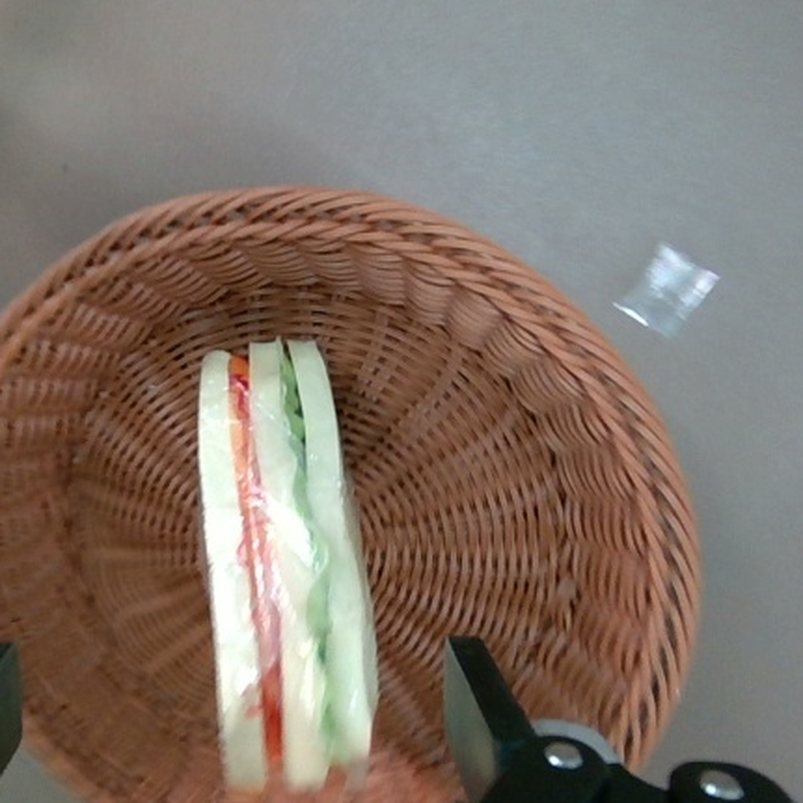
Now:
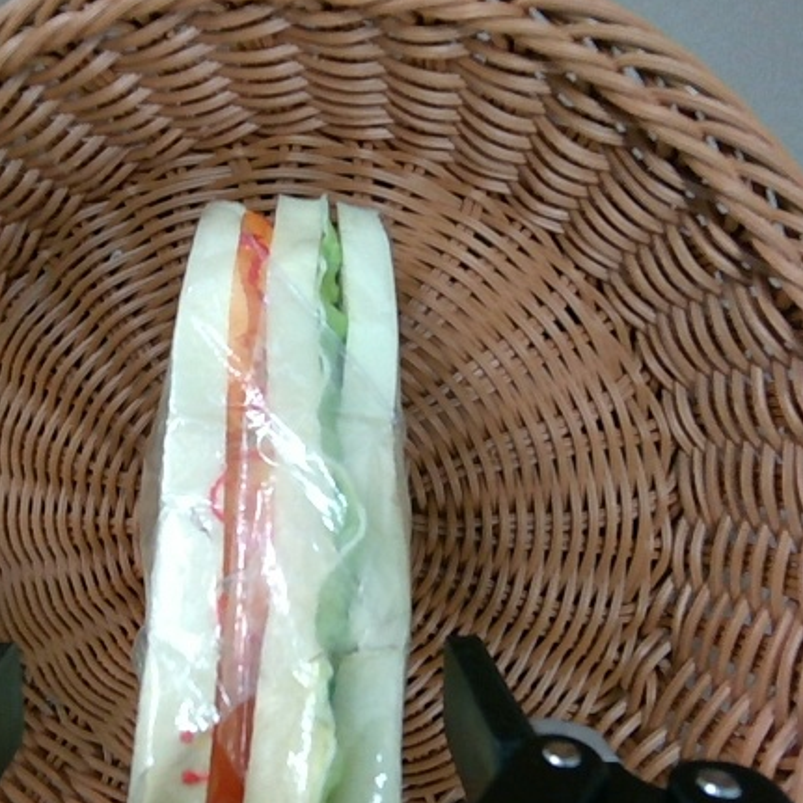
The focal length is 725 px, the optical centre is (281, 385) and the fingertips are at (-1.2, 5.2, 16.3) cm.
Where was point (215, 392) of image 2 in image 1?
[229, 488]
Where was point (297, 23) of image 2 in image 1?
[237, 244]
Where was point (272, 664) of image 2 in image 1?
[285, 644]
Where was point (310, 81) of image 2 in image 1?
[255, 264]
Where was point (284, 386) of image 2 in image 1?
[270, 474]
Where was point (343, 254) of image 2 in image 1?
[297, 376]
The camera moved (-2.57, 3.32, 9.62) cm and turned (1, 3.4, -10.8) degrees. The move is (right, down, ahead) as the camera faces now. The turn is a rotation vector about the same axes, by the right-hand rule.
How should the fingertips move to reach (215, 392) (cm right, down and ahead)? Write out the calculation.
In image 1: (229, 488)
Lens distortion: small
Corrected for the turn = (229, 488) rotated by (-1, -3.4, 10.8) degrees = (166, 486)
Disparity in y = 486 - 392 = 94 px
Pixels from centre = 486 - 385 = 101 px
Depth = (focal length · move down - pixels from centre · move ahead) / disparity = (725 · 3.32 - 101 · 9.62) / 94 = (2407 - 971.62) / 94 = 1435.38 / 94 = 15.3 cm
Right of the camera = (x - centre x) · depth / focal length = (215 - 281) · 15.3 / 725 = -1.4 cm
Down from the camera = (y - centre y) · depth / focal length = (392 - 385) · 15.3 / 725 = 0.1 cm
From the fingertips = (right, down, depth) - fingertips = (-1.4, 0.1, 15.3) - (-1.2, 5.2, 16.3) = (-0.2, -5.1, -1.0) cm
Between the fingers? no
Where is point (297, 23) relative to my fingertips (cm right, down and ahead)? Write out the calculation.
In image 1: (237, 244)
Lens distortion: small
Corrected for the turn = (237, 244) rotated by (-1, -3.4, 10.8) degrees = (220, 247)
Disparity in y = 247 - 23 = 224 px
Pixels from centre = 247 - 385 = -138 px
Depth = (focal length · move down - pixels from centre · move ahead) / disparity = (725 · 3.32 - (-138) · 9.62) / 224 = (2407 - (-1327.56)) / 224 = 3734.56 / 224 = 16.7 cm
Right of the camera = (x - centre x) · depth / focal length = (297 - 281) · 16.7 / 725 = 0.4 cm
Down from the camera = (y - centre y) · depth / focal length = (23 - 385) · 16.7 / 725 = -8.3 cm
From the fingertips = (right, down, depth) - fingertips = (0.4, -8.3, 16.7) - (-1.2, 5.2, 16.3) = (1.6, -13.5, 0.4) cm
Between the fingers? no
